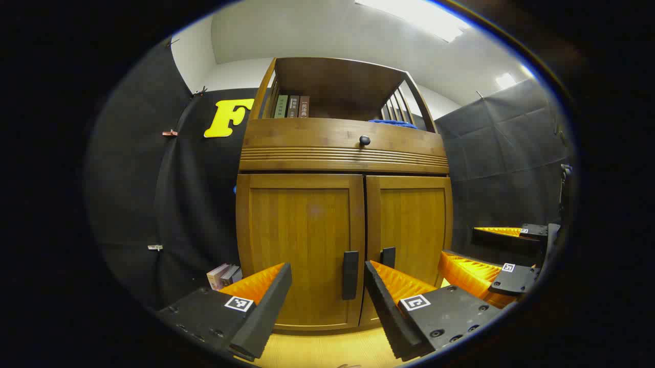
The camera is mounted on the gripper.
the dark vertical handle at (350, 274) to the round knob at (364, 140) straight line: 33cm.
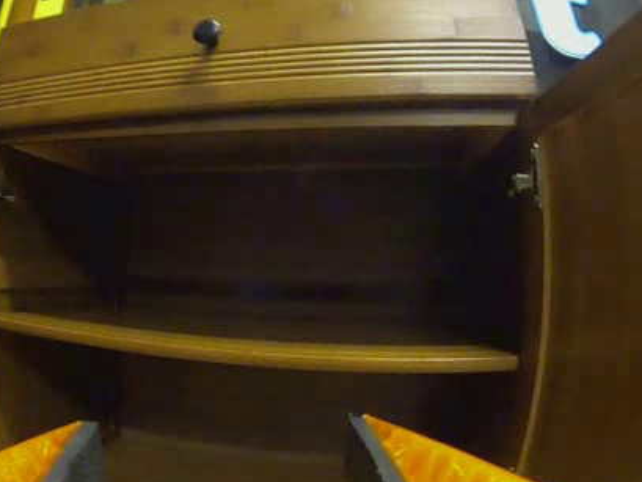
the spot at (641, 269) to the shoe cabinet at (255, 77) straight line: 33cm.
